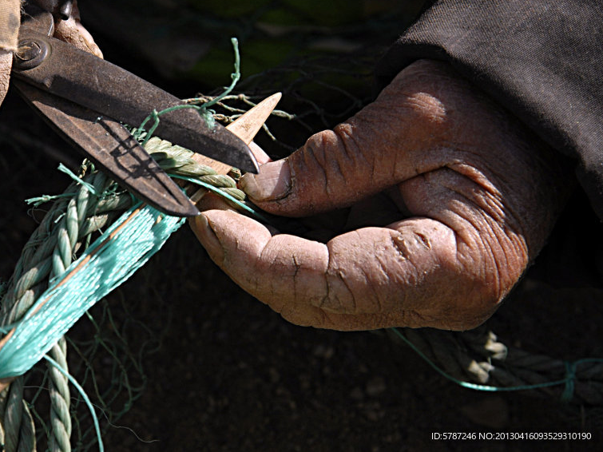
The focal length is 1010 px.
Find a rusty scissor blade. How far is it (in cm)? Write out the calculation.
Location: (127, 99)
Edges: (21, 45), (257, 165)
Size in the image = sqrt((257 - 21)^2 + (165 - 45)^2) = 265 px
Actual size: about 7.0 cm
Distance from the camera = focal length * actual size / size in the image = 1010 * 7.0 / 265 = 26.7 cm
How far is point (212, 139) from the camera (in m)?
0.260
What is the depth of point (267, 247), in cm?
26.4
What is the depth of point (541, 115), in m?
0.256
